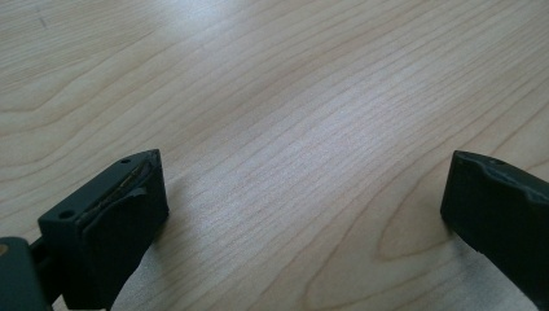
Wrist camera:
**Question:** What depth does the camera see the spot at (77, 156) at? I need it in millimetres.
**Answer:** 106 mm.

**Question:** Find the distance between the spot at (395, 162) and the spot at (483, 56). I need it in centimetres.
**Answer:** Approximately 7.0 cm.

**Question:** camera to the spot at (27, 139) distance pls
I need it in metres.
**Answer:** That's 0.109 m.

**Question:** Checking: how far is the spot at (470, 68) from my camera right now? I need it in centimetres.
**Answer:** 12.1 cm or so.

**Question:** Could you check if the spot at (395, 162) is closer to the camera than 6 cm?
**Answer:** No.

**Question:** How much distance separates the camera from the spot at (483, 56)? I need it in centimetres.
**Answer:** Approximately 12.4 cm.

